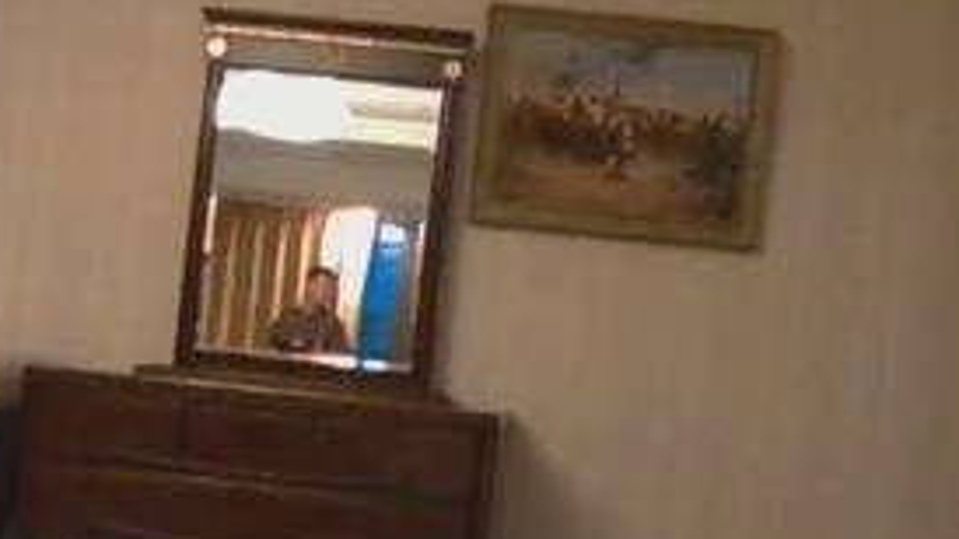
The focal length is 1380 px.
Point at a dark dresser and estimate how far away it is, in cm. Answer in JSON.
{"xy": [327, 502], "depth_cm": 321.6}
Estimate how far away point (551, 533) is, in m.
3.671
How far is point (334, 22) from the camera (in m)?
3.614
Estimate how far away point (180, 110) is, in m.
3.682
